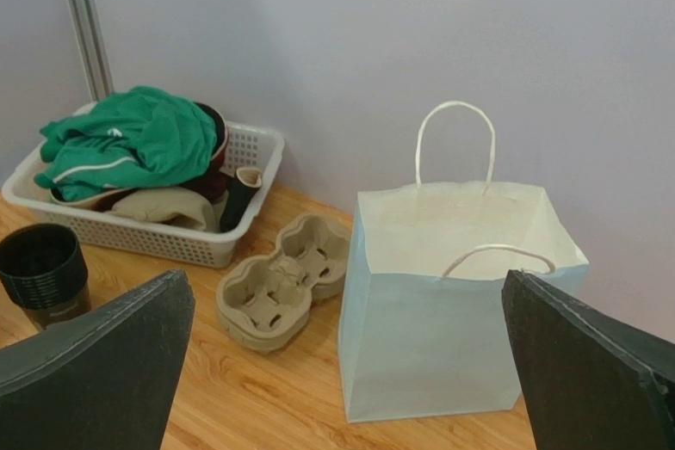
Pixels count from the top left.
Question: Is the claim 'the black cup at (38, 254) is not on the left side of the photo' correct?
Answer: no

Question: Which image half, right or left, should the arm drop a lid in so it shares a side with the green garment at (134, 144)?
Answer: left

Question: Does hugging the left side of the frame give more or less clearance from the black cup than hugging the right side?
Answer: less

